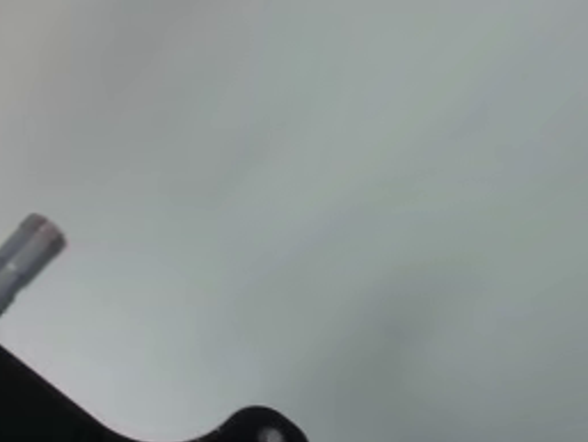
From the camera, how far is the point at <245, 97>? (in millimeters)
~430 mm
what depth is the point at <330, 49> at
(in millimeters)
~420 mm
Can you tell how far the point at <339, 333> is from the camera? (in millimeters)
~368 mm
